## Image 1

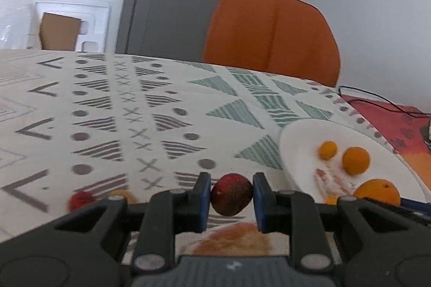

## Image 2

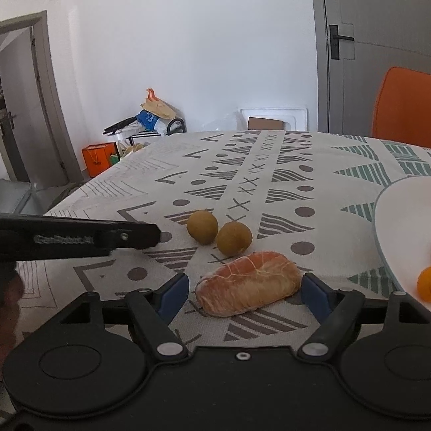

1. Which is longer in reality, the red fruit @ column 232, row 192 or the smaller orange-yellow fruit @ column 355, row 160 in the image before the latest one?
the smaller orange-yellow fruit
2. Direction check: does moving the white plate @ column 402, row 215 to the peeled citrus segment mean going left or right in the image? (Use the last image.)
left
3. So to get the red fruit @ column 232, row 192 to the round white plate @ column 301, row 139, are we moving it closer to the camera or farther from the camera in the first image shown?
farther
